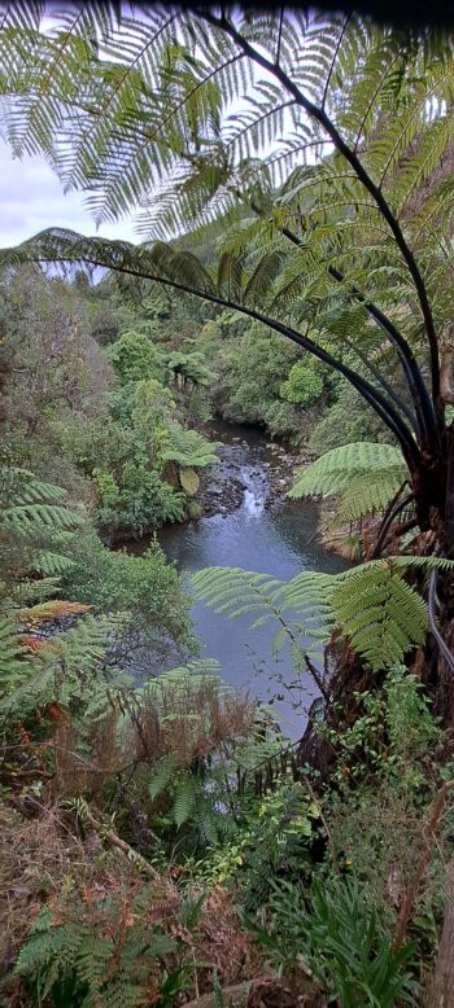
**Please tell me the depth of the branch at 358,174 as seen from the camera.
A: 5.95m B: 17.14m C: 10.10m D: 3.50m**
D

